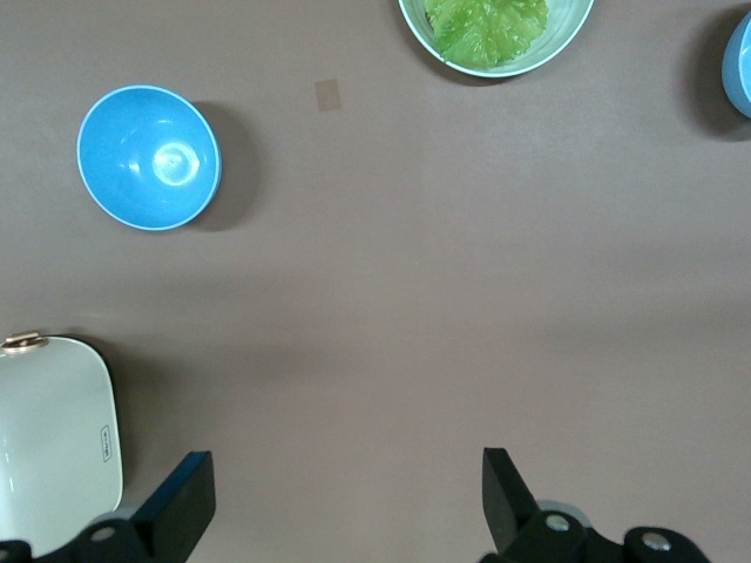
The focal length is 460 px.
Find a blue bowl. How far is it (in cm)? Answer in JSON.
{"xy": [149, 158], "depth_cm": 47.2}
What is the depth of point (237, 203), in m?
0.494
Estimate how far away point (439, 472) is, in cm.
55.9
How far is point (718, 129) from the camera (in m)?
0.485
